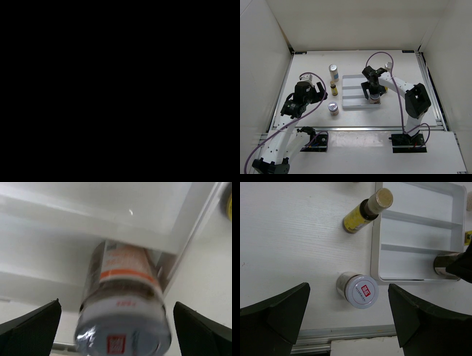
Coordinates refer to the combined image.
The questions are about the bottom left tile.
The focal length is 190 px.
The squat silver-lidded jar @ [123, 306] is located 0.05 metres from the end effector's fingertips.
